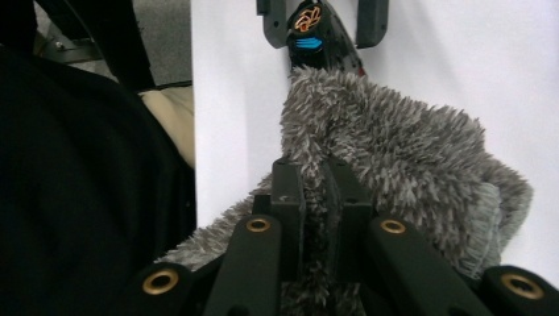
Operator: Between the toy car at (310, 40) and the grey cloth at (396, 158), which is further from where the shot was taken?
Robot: the toy car
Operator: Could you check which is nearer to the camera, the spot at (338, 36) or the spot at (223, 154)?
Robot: the spot at (338, 36)
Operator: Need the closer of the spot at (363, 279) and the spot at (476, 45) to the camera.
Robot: the spot at (363, 279)
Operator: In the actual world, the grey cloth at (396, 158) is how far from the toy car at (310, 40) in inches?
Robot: around 3.3 in
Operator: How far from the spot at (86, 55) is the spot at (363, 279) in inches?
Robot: around 56.7 in
